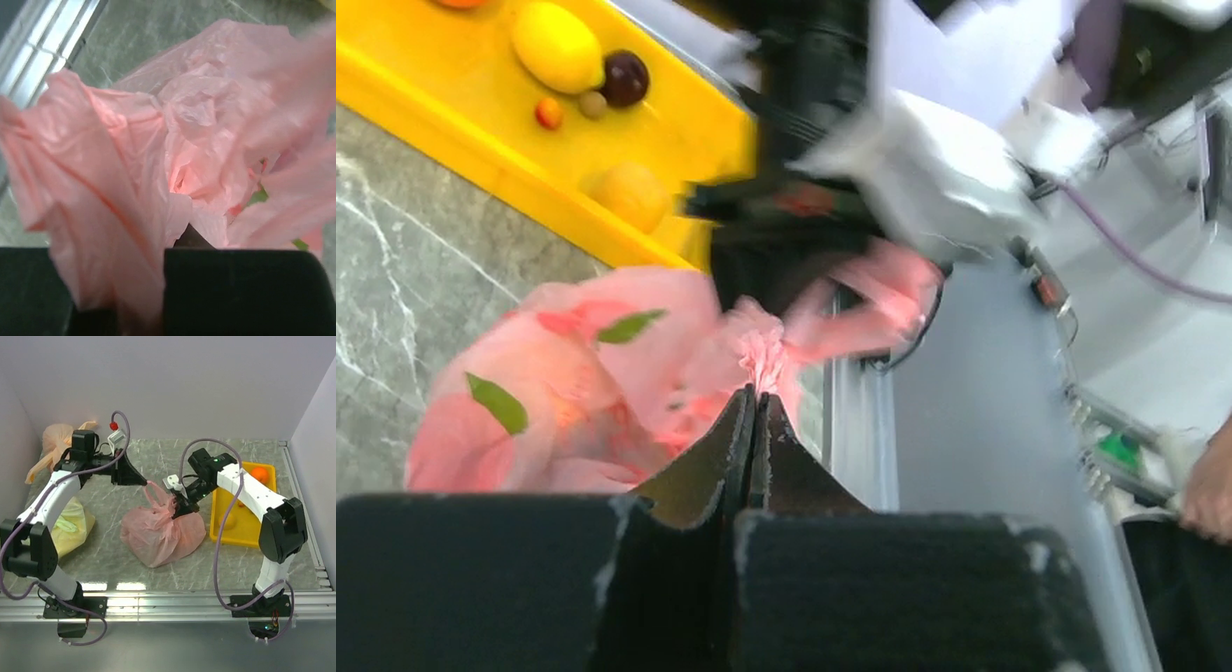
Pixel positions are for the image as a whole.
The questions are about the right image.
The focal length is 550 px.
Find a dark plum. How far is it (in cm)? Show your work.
Location: (625, 78)
Endpoints: (604, 76), (648, 84)
Size in the image = √((648 − 604)² + (84 − 76)²) = 45 px
Actual size ≈ 4.3 cm
Distance = focal length × actual size / size in the image = 550 × 4.3 / 45 = 52.6 cm
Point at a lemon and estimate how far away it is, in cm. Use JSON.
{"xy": [560, 44], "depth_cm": 47.6}
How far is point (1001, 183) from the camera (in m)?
0.15
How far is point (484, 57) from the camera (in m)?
0.48
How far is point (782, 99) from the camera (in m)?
0.22
